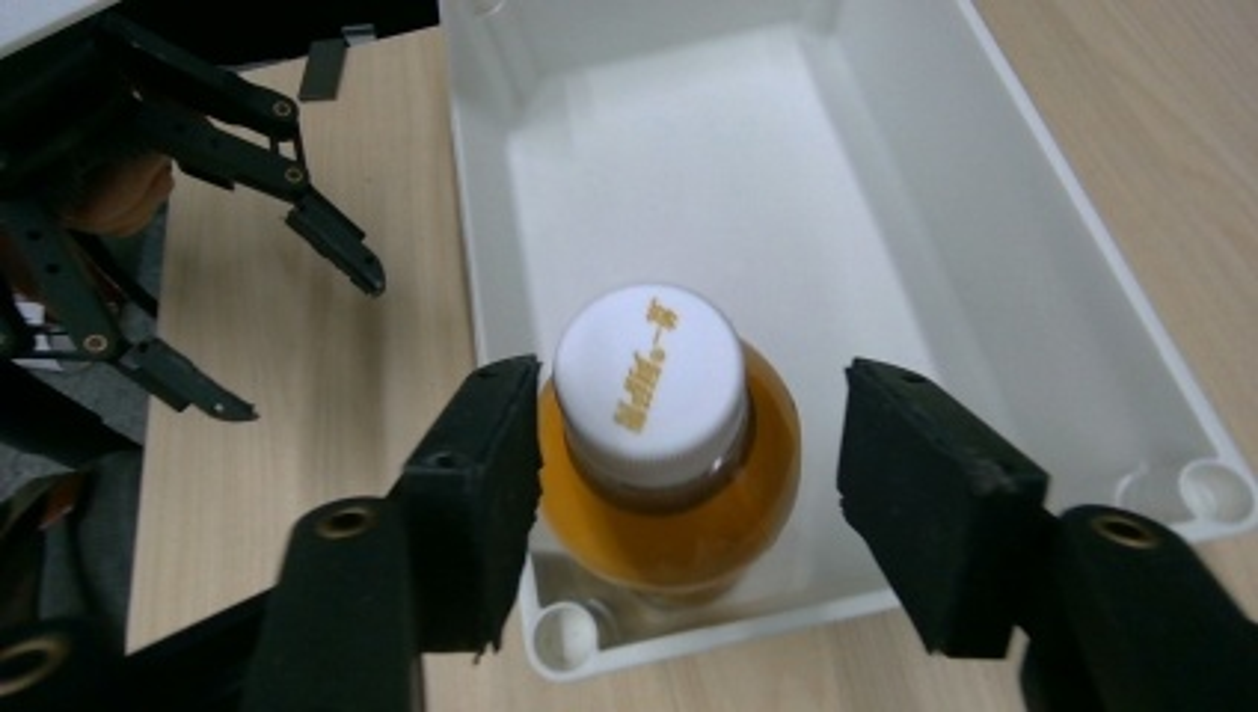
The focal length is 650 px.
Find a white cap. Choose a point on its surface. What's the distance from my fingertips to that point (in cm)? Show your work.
Where the fingertips would meet: at (679, 393), depth ≈ 11.2 cm
White cap: at (648, 360), depth ≈ 8.0 cm
Ahead = object depth − fingertip depth = 8.0 − 11.2 = -3.2 cm
Right of the fingertips ≈ -0.6 cm
Down from the fingertips ≈ -0.6 cm
Distance = √(ahead² + right² + down²) = √((-3.2)² + (-0.6)² + (-0.6)²) = 3.3 cm
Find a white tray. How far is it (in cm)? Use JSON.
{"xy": [778, 155], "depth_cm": 31.7}
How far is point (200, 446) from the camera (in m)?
0.284
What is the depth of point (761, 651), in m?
0.232
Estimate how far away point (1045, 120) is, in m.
0.313
